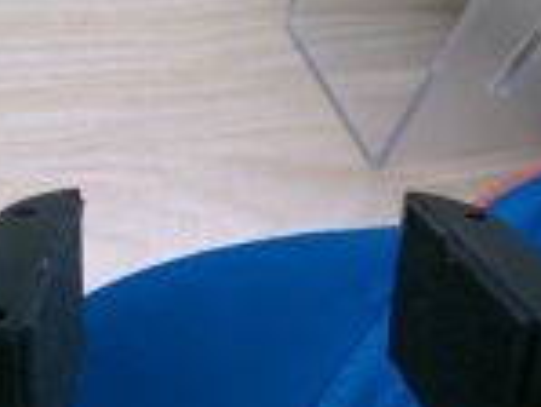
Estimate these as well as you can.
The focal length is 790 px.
Which is at a greater distance from the camera, the surface at x=448, y=387 or the surface at x=161, y=227? The surface at x=161, y=227
Estimate the camera's range to the surface at x=9, y=198. In millimeters, please. ~187mm
What distance is the surface at x=143, y=49 from the camera at? In millimeters, please. ~237mm
